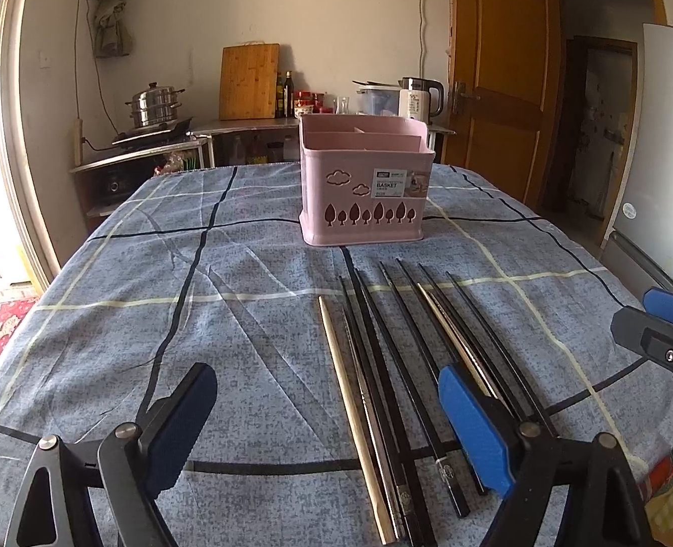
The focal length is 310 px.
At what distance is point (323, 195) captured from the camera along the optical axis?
323 mm

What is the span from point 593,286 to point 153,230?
0.594 m

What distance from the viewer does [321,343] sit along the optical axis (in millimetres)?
226

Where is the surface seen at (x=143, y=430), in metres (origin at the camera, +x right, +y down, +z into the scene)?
(-0.050, 0.041, 0.062)

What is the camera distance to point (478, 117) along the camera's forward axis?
4.429 ft

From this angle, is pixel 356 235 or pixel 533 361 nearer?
pixel 533 361

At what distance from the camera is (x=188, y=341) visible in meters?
0.218

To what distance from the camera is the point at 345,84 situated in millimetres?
1498

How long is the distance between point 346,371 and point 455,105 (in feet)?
5.080

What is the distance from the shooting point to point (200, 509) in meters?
0.115

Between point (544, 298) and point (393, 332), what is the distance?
184mm

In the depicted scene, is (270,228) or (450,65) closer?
(270,228)

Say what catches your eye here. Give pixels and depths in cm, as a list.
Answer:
- blue checked tablecloth (232, 321): 23.8 cm
- steamer pot (154, 105): 110.4 cm
- cutting board (248, 80): 136.0 cm
- pink divided utensil basket (365, 186): 32.5 cm

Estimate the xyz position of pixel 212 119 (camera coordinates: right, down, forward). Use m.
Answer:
(-0.693, -0.871, 1.485)

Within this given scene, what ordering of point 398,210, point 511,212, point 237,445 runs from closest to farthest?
point 237,445 < point 398,210 < point 511,212

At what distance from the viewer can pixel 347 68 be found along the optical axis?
145.0cm

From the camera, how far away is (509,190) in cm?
162.5

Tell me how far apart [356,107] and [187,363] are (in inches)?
67.73
